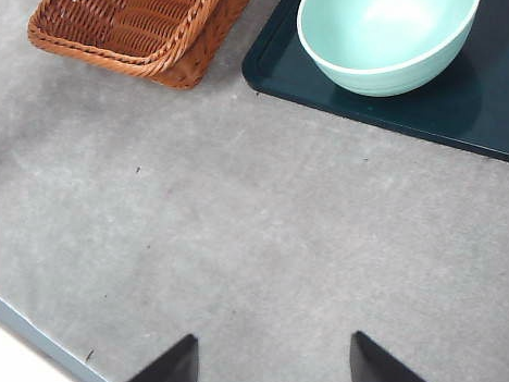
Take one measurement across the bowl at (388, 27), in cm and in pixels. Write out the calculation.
Real size ≈ 11.0 cm
Edge pixels: (298, 34), (468, 34)
Size in pixels = 468 − 298 = 170 px
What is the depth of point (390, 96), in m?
0.363
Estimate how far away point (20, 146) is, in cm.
49.2
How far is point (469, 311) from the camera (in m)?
0.288
